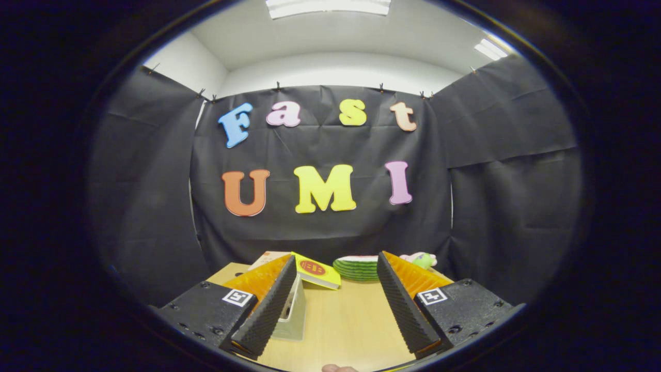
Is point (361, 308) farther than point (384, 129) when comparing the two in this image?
No

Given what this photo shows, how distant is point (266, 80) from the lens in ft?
3.39

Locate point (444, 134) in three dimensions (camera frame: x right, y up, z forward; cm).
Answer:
(77.8, 44.4, 93.0)

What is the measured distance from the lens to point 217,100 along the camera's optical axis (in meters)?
0.96

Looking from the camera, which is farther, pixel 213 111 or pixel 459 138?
pixel 213 111

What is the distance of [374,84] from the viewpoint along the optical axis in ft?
3.39

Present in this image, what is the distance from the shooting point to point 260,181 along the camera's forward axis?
95.5cm

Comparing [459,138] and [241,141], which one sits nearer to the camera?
[459,138]

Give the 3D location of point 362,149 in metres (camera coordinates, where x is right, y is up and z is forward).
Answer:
(0.167, 0.276, 0.995)

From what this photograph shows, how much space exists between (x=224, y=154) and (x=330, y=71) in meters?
1.13

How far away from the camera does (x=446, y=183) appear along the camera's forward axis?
3.057 feet

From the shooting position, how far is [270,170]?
0.97 m

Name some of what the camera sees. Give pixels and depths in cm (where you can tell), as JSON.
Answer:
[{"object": "black cloth wall", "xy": [331, 228], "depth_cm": 91.0}, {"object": "green-striped watermelon-like plush", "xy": [359, 268], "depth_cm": 60.2}, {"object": "pale wooden table", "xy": [351, 320]}]

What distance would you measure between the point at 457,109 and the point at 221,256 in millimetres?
1967

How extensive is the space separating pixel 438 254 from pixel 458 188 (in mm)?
531

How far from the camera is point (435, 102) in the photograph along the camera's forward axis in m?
0.94

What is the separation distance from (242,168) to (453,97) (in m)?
1.57

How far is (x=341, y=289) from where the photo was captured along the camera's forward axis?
60.7 centimetres
